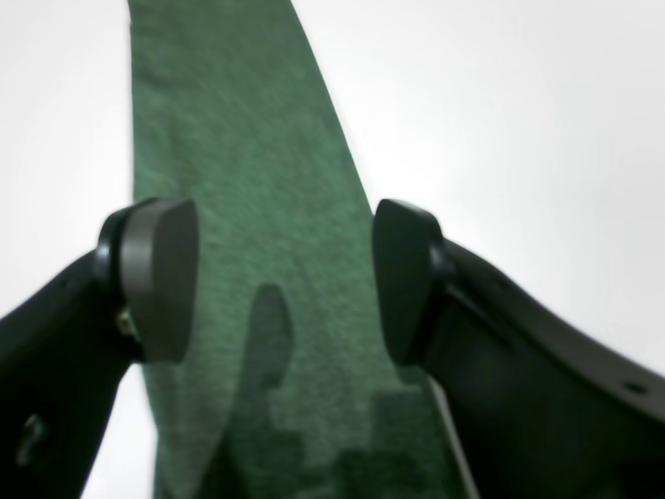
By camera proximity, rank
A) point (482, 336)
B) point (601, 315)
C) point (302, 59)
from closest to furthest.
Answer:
point (482, 336), point (601, 315), point (302, 59)

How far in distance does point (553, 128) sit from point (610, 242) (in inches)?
2.40

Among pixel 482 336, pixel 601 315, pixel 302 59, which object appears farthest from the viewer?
pixel 302 59

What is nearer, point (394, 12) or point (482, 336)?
point (482, 336)

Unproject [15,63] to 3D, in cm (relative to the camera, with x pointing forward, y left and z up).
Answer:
(30.0, 26.2, 15.4)

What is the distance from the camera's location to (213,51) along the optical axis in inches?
10.21

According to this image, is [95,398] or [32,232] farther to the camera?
[32,232]

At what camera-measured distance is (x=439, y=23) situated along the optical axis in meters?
0.23

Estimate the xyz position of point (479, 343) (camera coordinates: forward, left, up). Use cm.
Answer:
(7.4, -2.7, -1.7)

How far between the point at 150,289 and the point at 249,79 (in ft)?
0.68

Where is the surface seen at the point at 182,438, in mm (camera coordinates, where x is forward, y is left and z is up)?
(193, 77, -96)

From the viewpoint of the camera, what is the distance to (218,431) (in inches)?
7.47

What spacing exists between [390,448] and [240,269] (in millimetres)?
114

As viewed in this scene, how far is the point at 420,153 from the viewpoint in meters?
0.21

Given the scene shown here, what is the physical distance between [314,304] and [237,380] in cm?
5.5

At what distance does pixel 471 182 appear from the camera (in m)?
0.20

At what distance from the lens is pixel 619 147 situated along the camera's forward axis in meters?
0.19

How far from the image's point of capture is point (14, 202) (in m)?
0.26

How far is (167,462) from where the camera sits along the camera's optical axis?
19.1 centimetres

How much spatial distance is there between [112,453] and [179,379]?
2.06 inches

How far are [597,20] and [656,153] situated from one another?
0.261 ft

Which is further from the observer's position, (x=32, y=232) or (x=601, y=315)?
(x=32, y=232)

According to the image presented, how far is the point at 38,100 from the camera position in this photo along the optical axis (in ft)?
0.92
